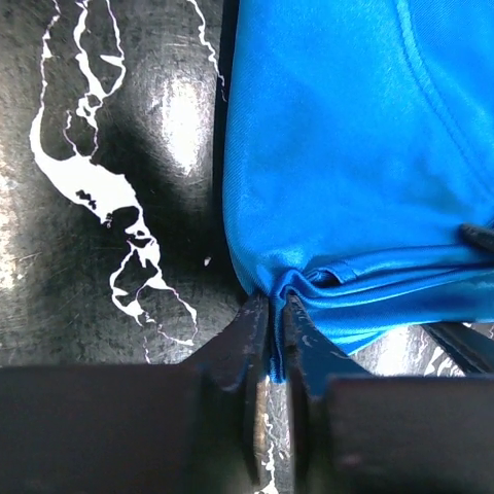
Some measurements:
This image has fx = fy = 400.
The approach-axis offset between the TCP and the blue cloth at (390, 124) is 0.048 m.
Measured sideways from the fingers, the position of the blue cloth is 0.041 m to the right.
